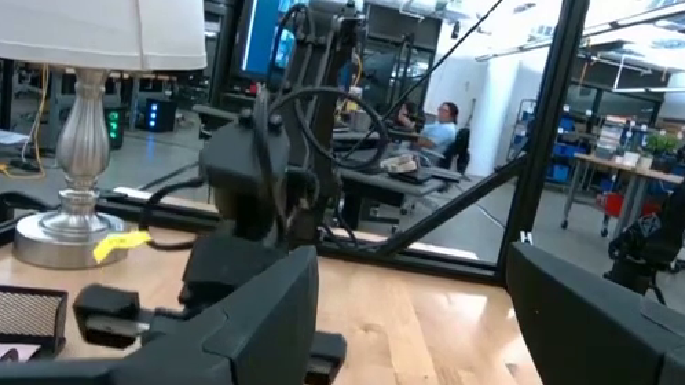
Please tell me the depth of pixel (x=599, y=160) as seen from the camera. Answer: 392.0 cm
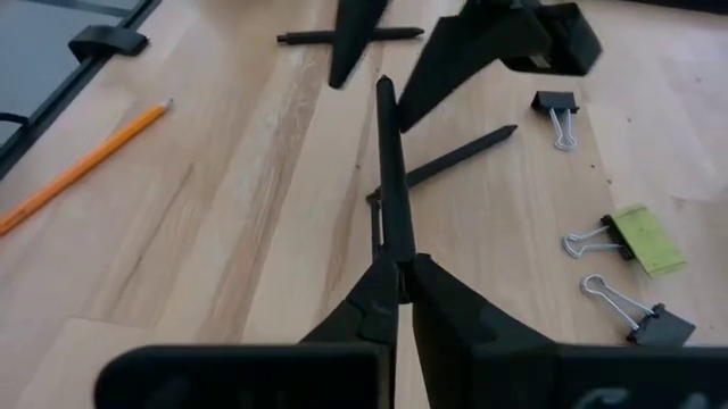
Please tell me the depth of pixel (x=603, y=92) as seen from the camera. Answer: 34.2 cm
